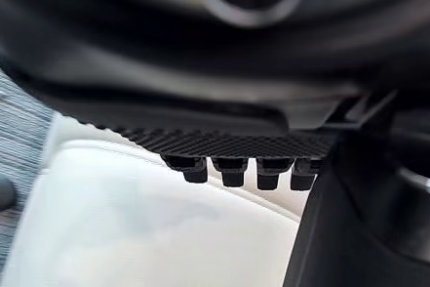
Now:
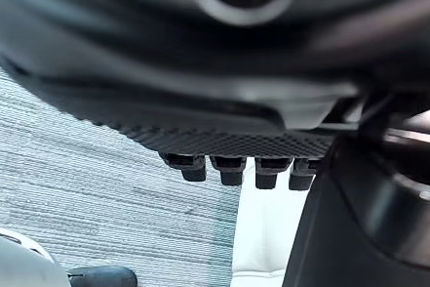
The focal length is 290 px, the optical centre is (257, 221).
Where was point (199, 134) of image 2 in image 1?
on the gripper
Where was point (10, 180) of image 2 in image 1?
out of view
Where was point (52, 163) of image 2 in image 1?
out of view
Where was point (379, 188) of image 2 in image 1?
on the gripper
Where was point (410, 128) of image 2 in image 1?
moved
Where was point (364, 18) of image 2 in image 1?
on the gripper
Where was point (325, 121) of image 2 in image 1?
on the gripper
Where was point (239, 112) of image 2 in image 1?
on the gripper
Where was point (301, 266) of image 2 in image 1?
on the gripper
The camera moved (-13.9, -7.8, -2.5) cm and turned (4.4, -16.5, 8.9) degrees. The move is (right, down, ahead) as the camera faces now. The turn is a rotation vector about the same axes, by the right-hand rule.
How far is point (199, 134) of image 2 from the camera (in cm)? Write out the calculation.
In image 1: it moves with the camera, so can't triangulate
Depth: about 6.9 cm
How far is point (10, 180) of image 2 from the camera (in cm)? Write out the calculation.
In image 1: out of view, so can't triangulate
Depth: about 53.2 cm
